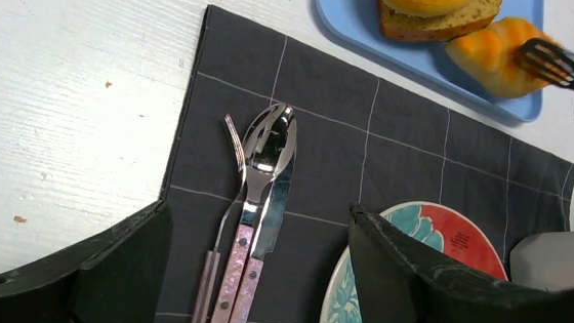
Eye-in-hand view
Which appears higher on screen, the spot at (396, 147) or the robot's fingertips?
the spot at (396, 147)
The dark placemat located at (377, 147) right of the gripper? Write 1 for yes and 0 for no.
1
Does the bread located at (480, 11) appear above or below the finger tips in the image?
above
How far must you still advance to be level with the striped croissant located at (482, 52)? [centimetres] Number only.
24.2
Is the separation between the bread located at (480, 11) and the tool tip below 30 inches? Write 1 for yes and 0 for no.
1
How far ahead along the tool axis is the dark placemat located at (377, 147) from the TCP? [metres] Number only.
0.166
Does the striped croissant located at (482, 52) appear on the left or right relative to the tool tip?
right
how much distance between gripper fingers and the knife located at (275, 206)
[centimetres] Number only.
16.3
